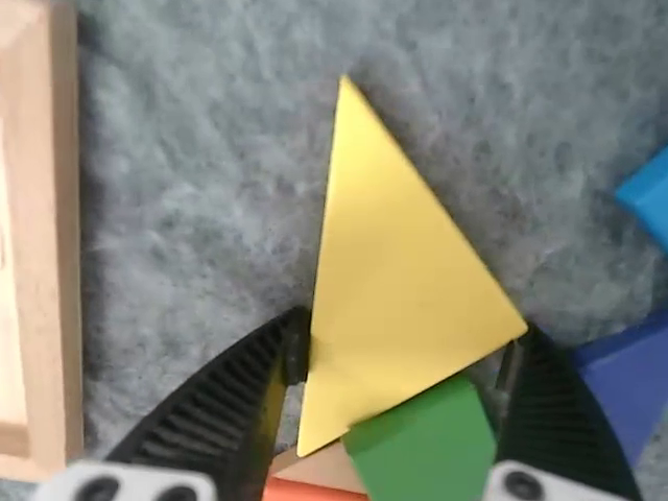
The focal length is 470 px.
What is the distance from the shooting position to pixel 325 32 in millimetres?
87

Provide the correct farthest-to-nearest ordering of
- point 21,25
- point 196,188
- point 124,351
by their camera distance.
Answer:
point 124,351, point 196,188, point 21,25

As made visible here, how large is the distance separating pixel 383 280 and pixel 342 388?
0.104ft

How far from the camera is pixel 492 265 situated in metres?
0.107

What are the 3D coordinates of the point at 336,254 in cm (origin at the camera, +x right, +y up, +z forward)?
(0.2, -0.2, 10.0)

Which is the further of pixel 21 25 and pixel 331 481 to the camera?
pixel 331 481

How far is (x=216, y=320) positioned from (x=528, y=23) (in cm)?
9.2

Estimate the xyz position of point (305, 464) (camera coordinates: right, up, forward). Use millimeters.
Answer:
(-6, -59, 129)

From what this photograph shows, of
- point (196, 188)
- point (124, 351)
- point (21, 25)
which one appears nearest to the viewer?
point (21, 25)

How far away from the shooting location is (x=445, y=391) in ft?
0.379

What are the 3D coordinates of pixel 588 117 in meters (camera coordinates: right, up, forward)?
(0.050, 0.025, 0.092)

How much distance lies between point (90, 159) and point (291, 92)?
45 mm

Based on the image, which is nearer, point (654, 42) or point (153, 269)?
point (654, 42)

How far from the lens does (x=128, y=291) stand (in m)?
0.114

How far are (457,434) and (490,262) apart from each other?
44 mm

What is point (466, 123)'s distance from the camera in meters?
0.093

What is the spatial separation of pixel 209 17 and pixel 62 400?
9.5 centimetres

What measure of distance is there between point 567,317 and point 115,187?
107mm

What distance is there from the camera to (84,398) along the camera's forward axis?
0.128 metres

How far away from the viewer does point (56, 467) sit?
127 mm

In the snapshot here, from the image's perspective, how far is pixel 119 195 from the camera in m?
0.102

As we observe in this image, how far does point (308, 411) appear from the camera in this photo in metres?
0.119
